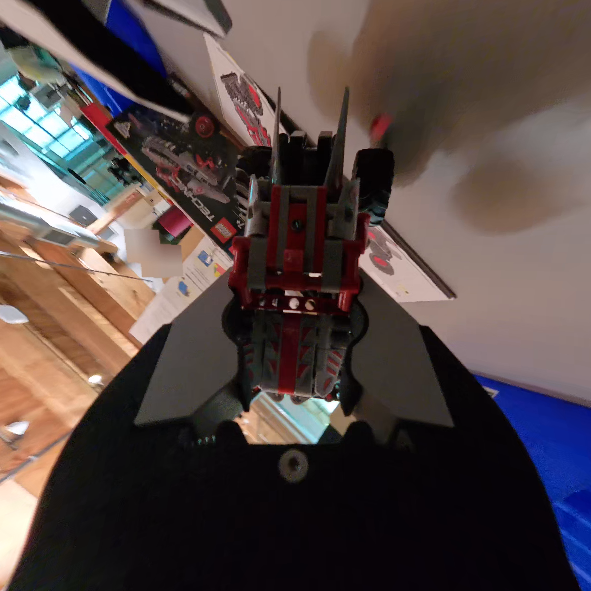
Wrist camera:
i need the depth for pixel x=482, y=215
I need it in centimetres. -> That's 17.1 centimetres.
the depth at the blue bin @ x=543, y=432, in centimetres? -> Depth: 23.8 centimetres.
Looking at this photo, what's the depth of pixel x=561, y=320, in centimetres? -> The depth is 18.4 centimetres.
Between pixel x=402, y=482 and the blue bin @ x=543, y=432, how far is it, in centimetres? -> It comes to 30.5 centimetres.
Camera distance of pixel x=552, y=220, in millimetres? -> The depth is 140 millimetres.
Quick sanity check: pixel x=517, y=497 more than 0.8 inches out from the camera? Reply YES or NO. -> YES
